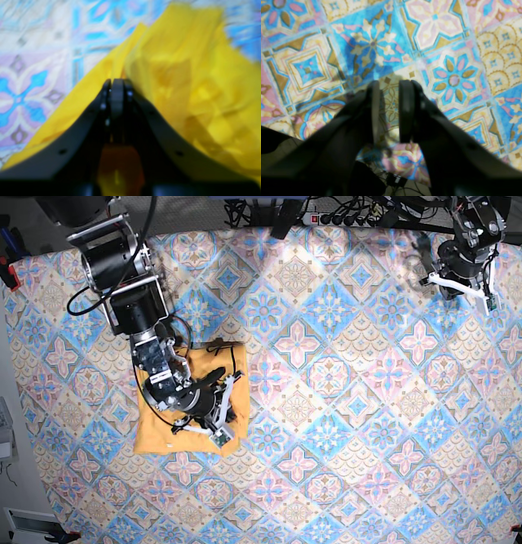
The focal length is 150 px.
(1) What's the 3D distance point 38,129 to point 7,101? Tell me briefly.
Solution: About 35 millimeters.
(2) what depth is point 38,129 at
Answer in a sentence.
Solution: I'd say 120 millimeters.
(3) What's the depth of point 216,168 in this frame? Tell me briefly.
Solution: Estimated at 51 millimeters.
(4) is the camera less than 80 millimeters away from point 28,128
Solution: nope
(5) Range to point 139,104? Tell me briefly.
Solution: Roughly 92 millimeters from the viewpoint.
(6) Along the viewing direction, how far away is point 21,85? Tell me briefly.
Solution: Looks like 121 millimeters.
